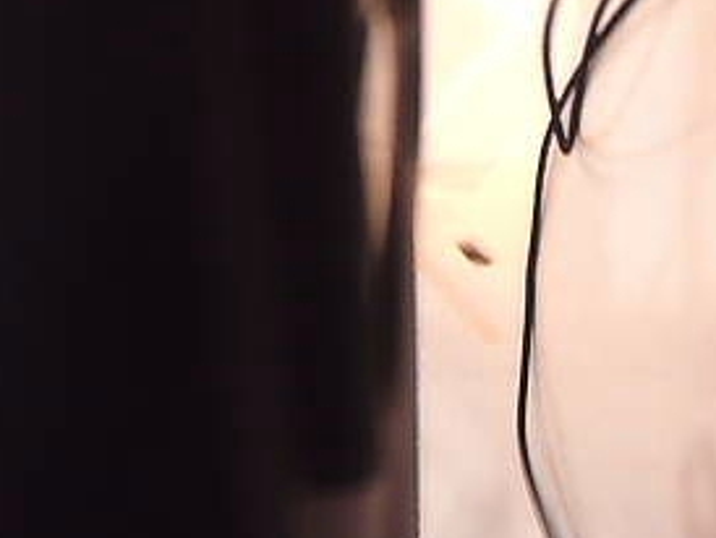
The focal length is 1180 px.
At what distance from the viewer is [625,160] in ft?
1.377

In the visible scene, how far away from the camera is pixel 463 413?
0.563 metres

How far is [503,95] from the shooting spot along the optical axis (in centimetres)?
56.7

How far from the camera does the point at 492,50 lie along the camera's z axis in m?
0.595

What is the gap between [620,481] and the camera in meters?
0.397

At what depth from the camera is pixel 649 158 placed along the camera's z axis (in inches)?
15.87

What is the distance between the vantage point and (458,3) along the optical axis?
26.21 inches

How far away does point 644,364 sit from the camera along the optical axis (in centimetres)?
39.1

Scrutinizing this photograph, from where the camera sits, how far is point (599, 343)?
16.73 inches
